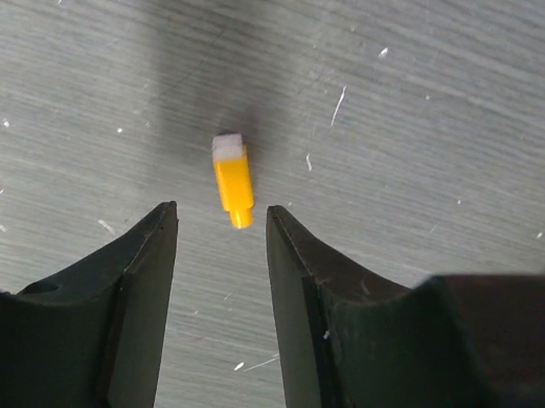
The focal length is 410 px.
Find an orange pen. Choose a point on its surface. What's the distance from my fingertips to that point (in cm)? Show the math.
Where the fingertips would meet: at (220, 211), depth ≈ 14.9 cm
Orange pen: at (228, 149), depth ≈ 16.0 cm
Forward = object depth - fingertip depth = 16.0 - 14.9 = 1.1 cm
Right of the fingertips ≈ 0.3 cm
Down from the fingertips ≈ -2.3 cm
Distance = √(forward² + right² + down²) = √(1.1² + 0.3² + (-2.3)²) = 2.6 cm
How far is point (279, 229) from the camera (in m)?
0.113
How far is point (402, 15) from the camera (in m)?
0.141
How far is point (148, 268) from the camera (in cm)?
9.2
